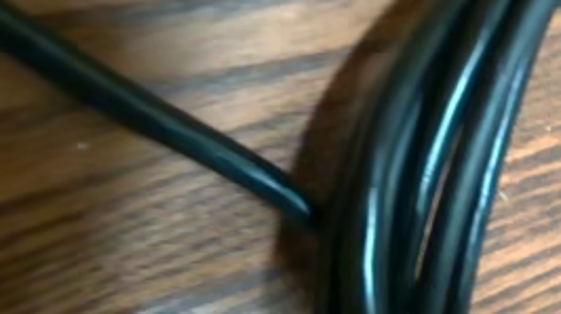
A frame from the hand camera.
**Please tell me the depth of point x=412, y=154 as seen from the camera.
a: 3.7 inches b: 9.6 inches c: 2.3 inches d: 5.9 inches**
a: 3.7 inches

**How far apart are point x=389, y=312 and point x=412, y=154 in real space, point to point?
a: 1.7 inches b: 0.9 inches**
b: 0.9 inches

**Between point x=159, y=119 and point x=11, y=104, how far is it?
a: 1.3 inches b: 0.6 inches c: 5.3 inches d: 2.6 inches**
b: 0.6 inches

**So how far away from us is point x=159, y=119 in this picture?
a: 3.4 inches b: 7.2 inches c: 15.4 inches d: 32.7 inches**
a: 3.4 inches

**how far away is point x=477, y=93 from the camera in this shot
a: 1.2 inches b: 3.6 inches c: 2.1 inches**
b: 3.6 inches

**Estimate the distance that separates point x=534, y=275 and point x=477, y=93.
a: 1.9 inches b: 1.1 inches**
a: 1.9 inches

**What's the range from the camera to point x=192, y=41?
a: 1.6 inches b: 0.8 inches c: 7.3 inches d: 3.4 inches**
d: 3.4 inches

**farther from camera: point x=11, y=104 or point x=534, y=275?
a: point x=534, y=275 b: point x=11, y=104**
a: point x=534, y=275

